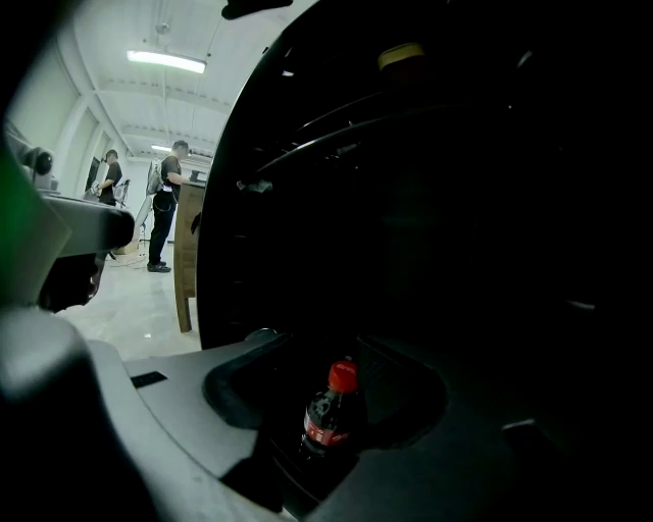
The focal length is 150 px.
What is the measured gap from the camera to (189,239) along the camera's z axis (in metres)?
0.59

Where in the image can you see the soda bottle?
[327, 416]

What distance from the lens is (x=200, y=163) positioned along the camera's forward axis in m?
3.52
